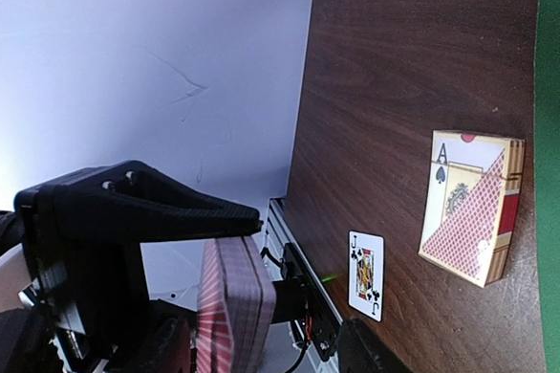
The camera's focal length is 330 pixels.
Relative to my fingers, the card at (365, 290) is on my right.
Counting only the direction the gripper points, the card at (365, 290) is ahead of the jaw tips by 17 cm.
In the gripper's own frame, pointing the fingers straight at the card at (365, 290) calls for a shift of 11 cm to the right and 16 cm down.
